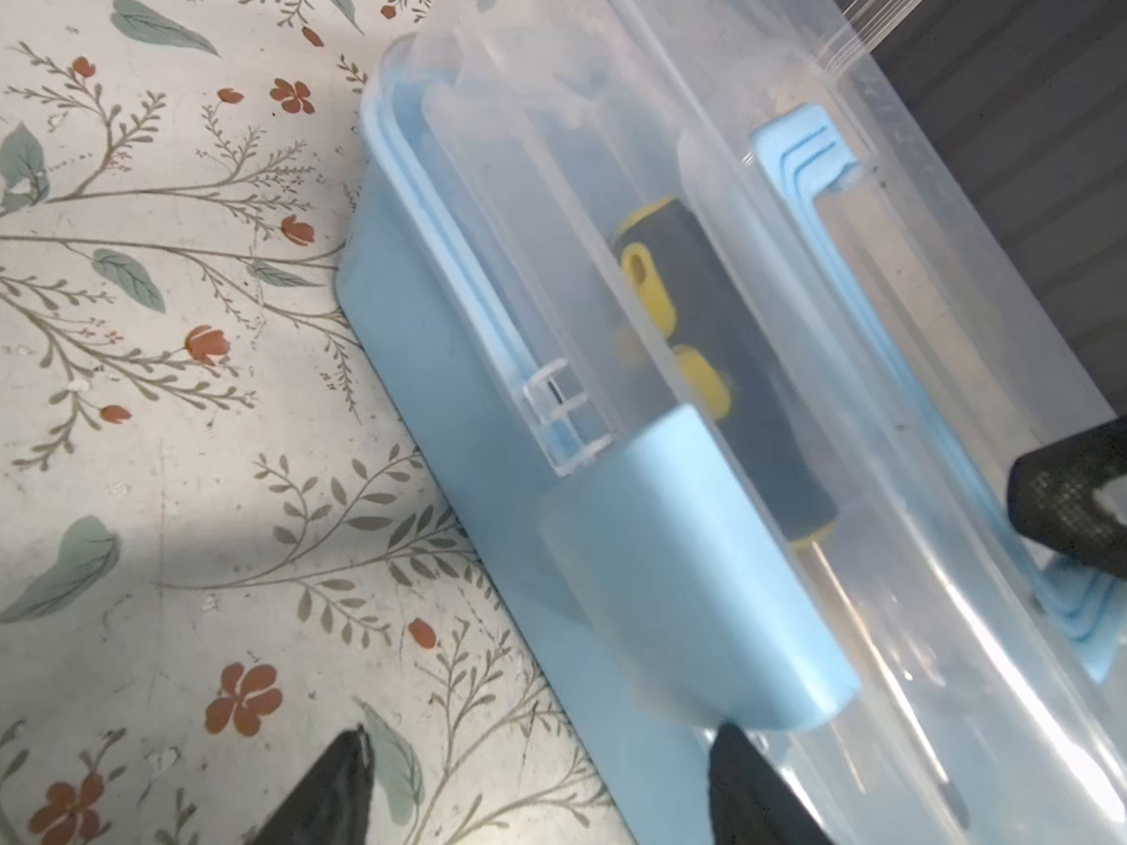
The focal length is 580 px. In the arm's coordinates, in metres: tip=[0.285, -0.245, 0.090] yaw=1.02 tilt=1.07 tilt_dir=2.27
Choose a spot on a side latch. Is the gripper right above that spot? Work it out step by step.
Side latch: pixel (692, 568)
Where the gripper would land: (388, 774)
Gap right in the image ~ 0.013 m
Gap up in the image ~ 0.025 m
Image right, in the arm's axes = (cos(yaw), sin(yaw)) = (cos(1.02), sin(1.02)) = (0.523, 0.852)
Image up, in the arm's axes = (-sin(yaw), cos(yaw)) = (-0.852, 0.523)
Move = gap right * image right + gap up * image up = 0.013 * (0.523, 0.852) + 0.025 * (-0.852, 0.523) = (-0.015, 0.024) m
Goal = tip + move = (0.285, -0.245) + (-0.015, 0.024) = (0.270, -0.221) m
Length of the move = sqrt((-0.015)**2 + 0.024**2) = 0.028 m
Lined up (within 0.02 m)? 0.028 >= 0.02, so no
